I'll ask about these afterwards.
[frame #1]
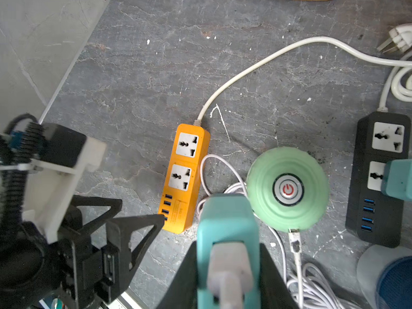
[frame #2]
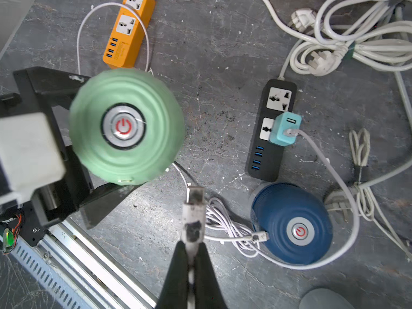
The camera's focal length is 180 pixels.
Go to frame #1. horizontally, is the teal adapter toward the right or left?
right
